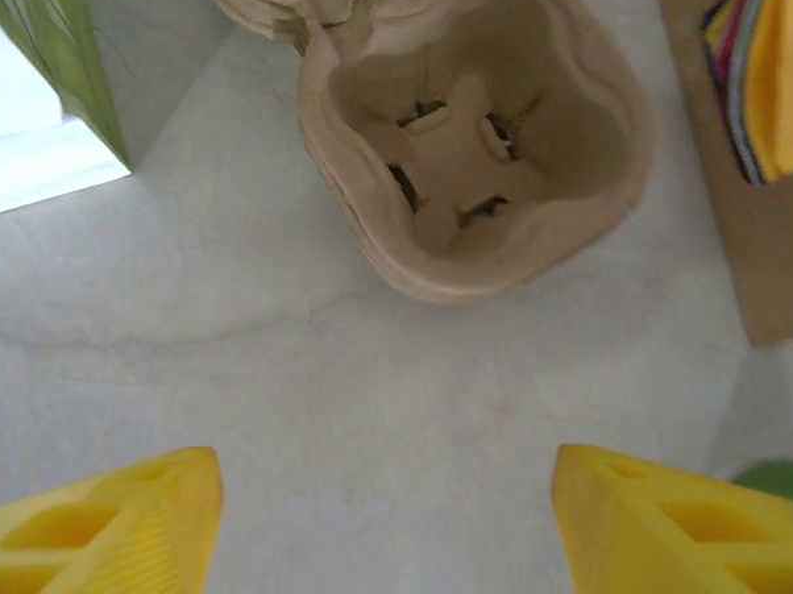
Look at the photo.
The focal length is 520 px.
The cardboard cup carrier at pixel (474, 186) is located 13.4 centimetres from the end effector's fingertips.
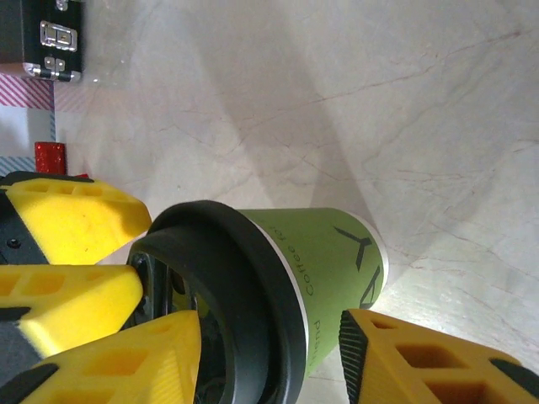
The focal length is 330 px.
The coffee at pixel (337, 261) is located 5.0 centimetres from the end effector's fingertips.
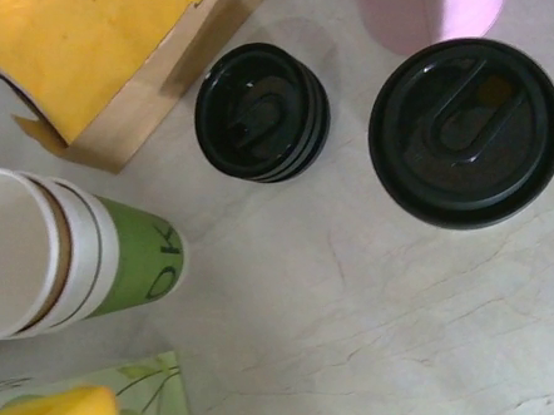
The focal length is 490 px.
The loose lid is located 27.9 centimetres from the end effector's fingertips.
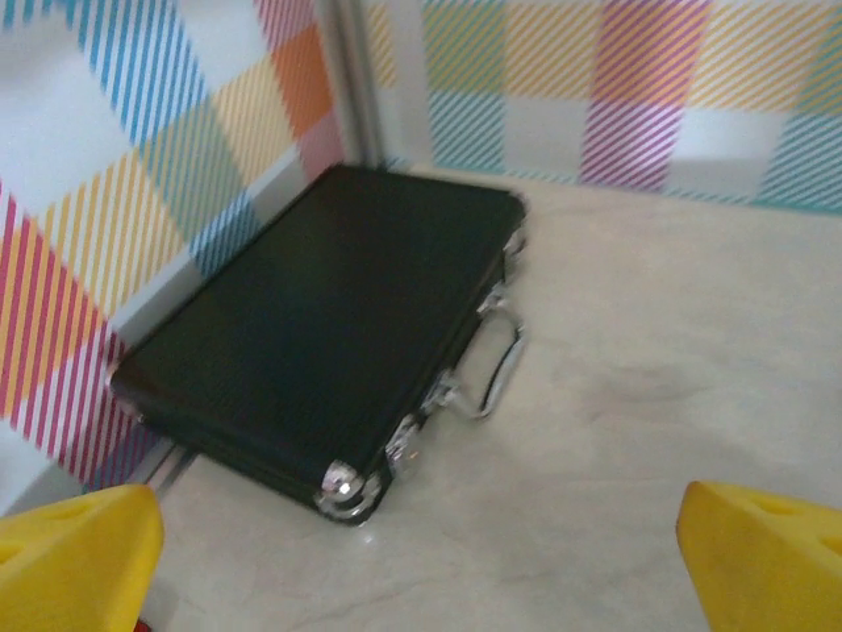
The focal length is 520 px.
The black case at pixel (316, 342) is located 25.9 centimetres from the end effector's fingertips.
